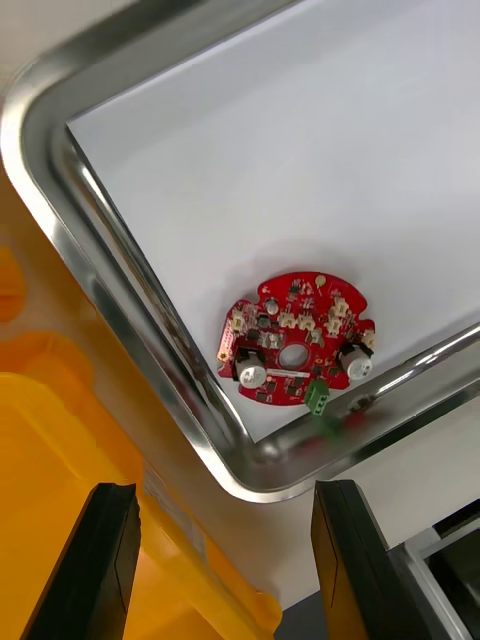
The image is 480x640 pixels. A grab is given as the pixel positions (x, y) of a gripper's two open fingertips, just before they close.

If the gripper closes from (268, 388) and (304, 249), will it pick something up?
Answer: Yes

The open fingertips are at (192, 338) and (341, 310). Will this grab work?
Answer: No

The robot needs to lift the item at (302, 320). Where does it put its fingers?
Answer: [[243, 391], [296, 250]]

